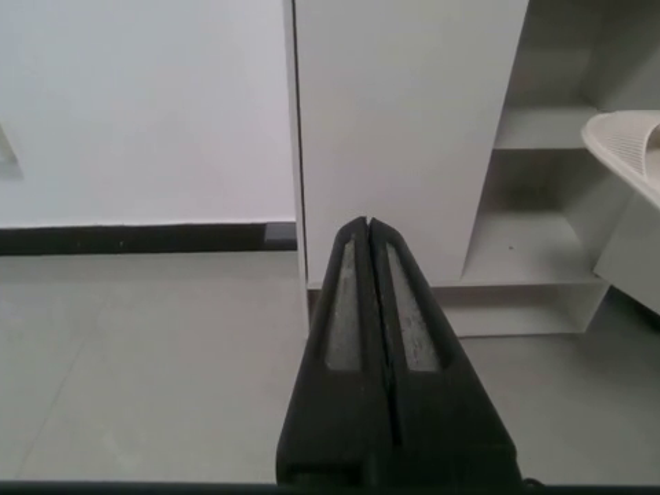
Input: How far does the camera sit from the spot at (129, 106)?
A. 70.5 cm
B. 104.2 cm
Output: A.
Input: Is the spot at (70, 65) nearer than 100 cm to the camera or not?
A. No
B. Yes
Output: B.
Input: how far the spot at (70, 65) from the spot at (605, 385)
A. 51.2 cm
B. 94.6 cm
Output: B.
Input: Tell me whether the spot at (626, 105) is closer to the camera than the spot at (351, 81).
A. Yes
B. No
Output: B.
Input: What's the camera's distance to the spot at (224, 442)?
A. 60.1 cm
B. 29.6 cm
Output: A.
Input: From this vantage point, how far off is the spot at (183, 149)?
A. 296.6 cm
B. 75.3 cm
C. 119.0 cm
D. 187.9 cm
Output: B.
